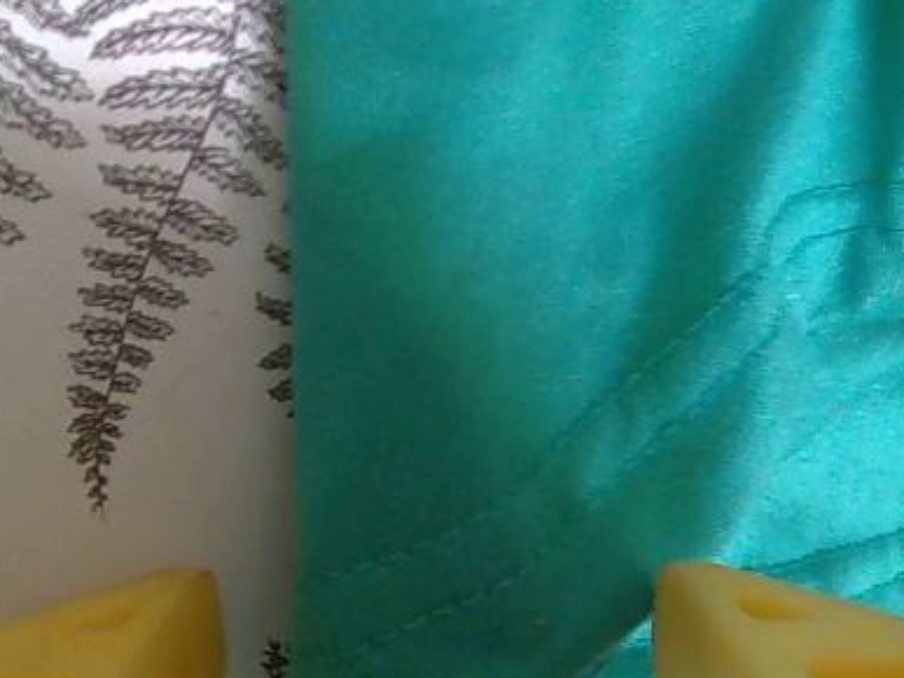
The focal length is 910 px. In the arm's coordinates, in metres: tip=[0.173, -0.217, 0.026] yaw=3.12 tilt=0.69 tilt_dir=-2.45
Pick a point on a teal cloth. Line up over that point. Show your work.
Teal cloth: pixel (727, 36)
Going straight down, the gripper lands at: (400, 582)
Offset right in the picture ≈ 0.047 m
Offset up in the picture ≈ 0.064 m
Picture right, in the arm's axes = (cos(yaw), sin(yaw)) = (cos(3.12), sin(3.12)) = (-1.000, 0.022)
Picture up, in the arm's axes = (-sin(yaw), cos(yaw)) = (-0.022, -1.000)
Move = offset right × picture right + offset up × picture up = 0.047 × (-1.000, 0.022) + 0.064 × (-0.022, -1.000) = (-0.048, -0.063) m
Goal = tip + move = (0.173, -0.217) + (-0.048, -0.063) = (0.125, -0.280) m
Distance to move = √((-0.048)² + (-0.063)²) = 0.079 m
Lined up before moving (within 0.02 m)? 0.079 ≥ 0.02, so no
